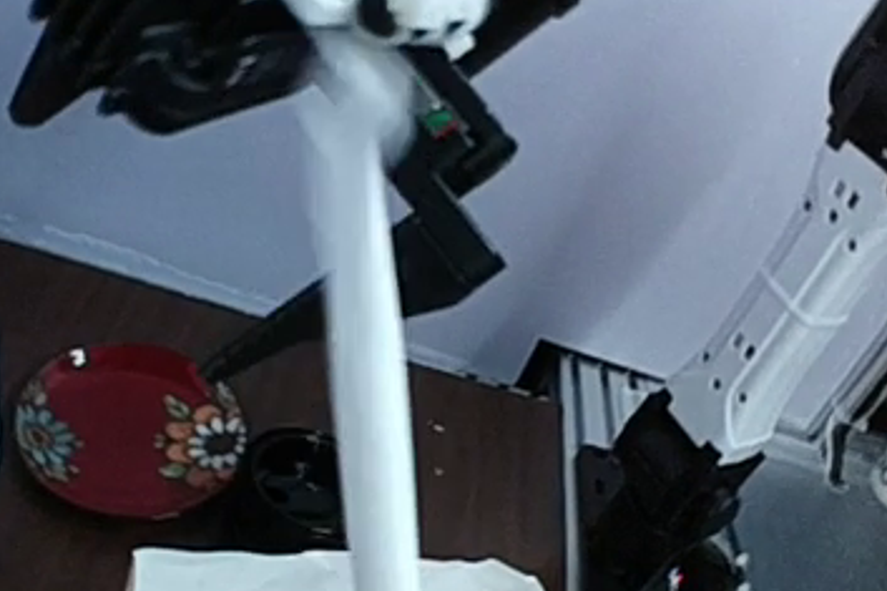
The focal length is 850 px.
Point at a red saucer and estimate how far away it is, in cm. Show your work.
Position in the image: (121, 431)
Endpoints: (16, 432), (244, 432)
Apparent span = 244 − 16 = 228 px
Real span ≈ 15.6 cm
Distance from the camera = focal length × real span / apparent span = 850 × 15.6 / 228 = 58.2 cm
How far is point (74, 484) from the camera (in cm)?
50.5
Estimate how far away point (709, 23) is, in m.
0.57
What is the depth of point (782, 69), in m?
0.58
